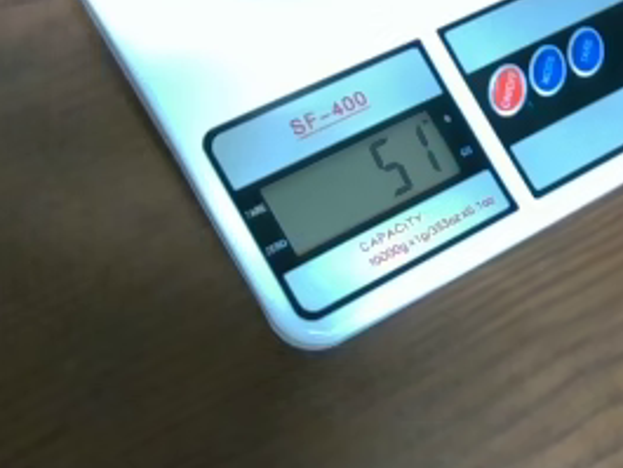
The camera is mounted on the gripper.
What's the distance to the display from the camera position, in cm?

20.2 cm.

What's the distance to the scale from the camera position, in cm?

21.0 cm.

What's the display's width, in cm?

2.0 cm.

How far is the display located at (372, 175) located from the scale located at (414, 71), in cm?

3.3 cm.

